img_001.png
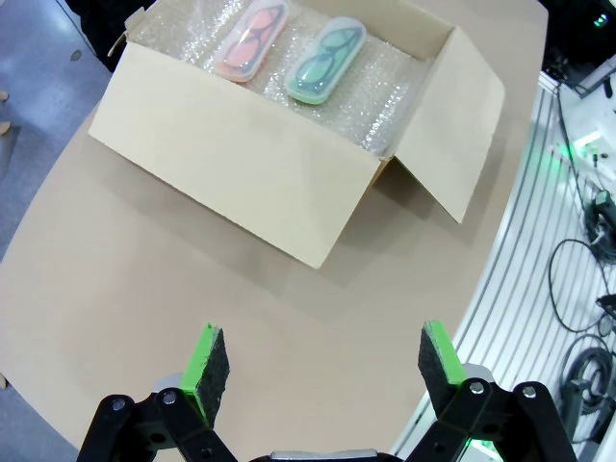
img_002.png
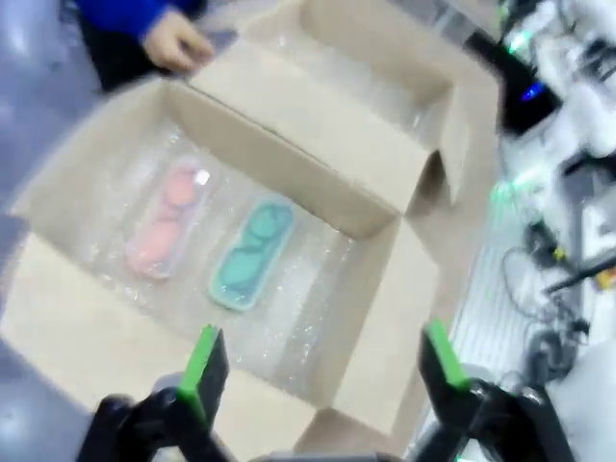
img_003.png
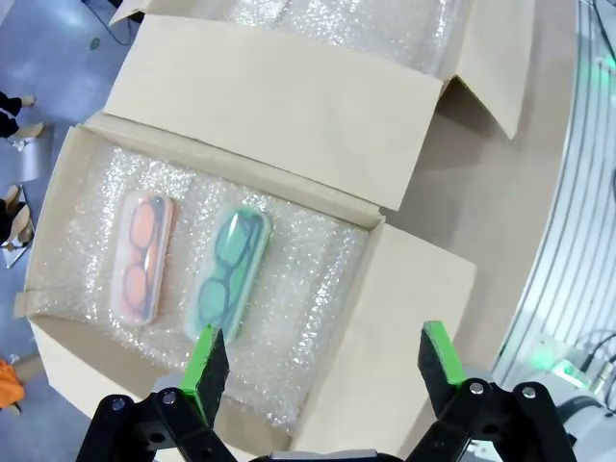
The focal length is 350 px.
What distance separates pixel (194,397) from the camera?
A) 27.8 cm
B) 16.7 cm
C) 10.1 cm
C
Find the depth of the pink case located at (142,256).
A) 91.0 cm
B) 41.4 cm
B
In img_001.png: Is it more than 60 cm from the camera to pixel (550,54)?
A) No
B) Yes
B
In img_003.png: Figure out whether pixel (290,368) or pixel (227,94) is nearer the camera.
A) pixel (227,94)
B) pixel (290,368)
A
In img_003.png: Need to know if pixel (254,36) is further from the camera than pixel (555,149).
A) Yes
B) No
B
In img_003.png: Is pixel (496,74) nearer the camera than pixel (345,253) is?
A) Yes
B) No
A
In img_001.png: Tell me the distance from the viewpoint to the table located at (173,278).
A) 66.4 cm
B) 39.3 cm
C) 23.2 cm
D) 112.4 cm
B
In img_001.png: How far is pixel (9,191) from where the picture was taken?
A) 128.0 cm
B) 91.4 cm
A
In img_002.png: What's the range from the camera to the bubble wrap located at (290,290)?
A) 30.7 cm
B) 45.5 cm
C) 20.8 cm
B
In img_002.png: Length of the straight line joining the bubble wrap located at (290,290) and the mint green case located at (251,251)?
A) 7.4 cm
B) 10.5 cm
A
